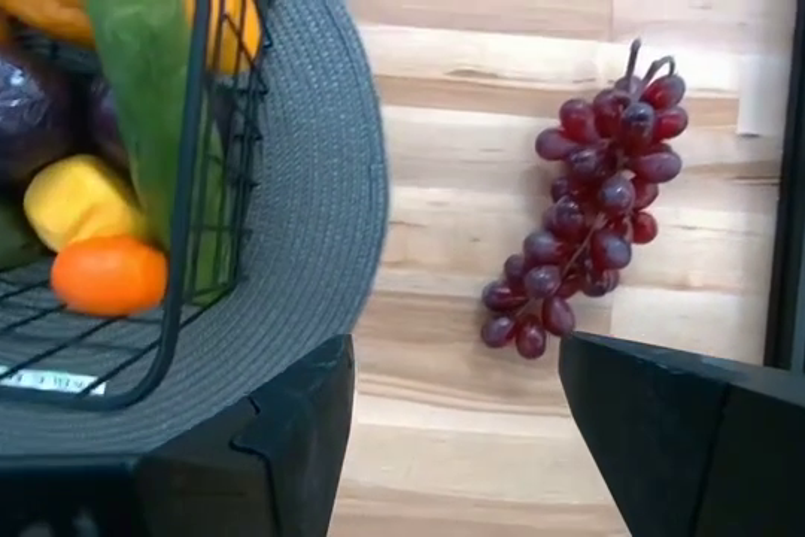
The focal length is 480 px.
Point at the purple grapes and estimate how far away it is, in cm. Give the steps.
Location: (592, 211)
Edges: (532, 358), (636, 78)
Size in the image = √((636 − 532)² + (358 − 78)²) = 299 px
True size ≈ 15.1 cm
Distance from the camera = focal length × true size / size in the image = 480 × 15.1 / 299 = 24.2 cm
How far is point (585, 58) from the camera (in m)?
0.266
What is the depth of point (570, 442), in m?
0.273
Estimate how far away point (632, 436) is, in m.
0.077
